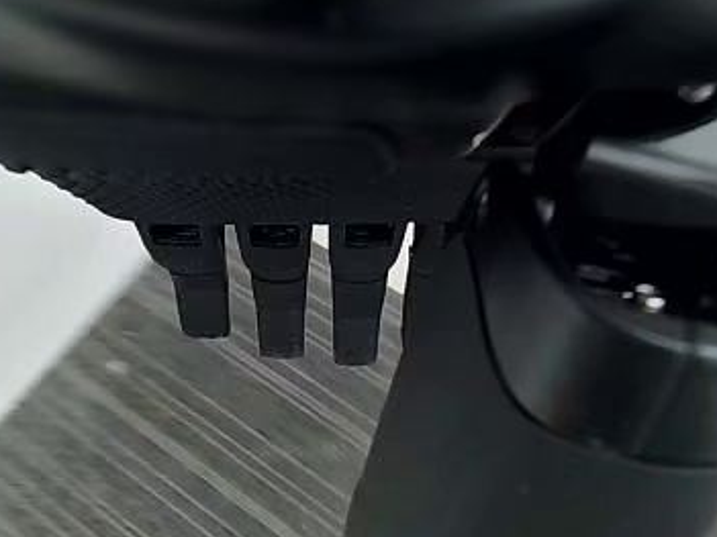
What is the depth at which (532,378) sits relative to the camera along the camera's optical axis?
63 millimetres

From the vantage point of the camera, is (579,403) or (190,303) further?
(190,303)

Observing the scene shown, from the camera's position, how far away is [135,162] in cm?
6.8

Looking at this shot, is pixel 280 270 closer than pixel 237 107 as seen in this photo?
No

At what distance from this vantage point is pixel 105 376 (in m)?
0.58

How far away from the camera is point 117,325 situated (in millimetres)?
609

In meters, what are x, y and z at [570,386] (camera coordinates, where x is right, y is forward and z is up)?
(0.021, 0.062, -0.012)

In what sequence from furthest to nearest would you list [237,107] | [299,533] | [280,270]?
[299,533]
[280,270]
[237,107]

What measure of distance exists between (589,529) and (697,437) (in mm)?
16

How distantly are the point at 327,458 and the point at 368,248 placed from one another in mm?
478

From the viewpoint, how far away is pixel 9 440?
55.0cm

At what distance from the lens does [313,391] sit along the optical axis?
58.6 centimetres

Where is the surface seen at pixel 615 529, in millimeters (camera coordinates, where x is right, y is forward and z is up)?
(28, 67, -29)

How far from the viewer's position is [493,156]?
69mm

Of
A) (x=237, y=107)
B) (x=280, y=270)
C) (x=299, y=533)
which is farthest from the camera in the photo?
(x=299, y=533)

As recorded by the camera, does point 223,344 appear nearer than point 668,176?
No

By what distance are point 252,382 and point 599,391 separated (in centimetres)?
55.0

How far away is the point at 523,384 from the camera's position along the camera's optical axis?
0.210 ft

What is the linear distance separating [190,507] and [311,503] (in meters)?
0.11

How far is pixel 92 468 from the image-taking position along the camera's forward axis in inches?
21.28

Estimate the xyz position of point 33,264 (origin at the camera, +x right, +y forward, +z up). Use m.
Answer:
(-0.283, 0.532, 0.003)
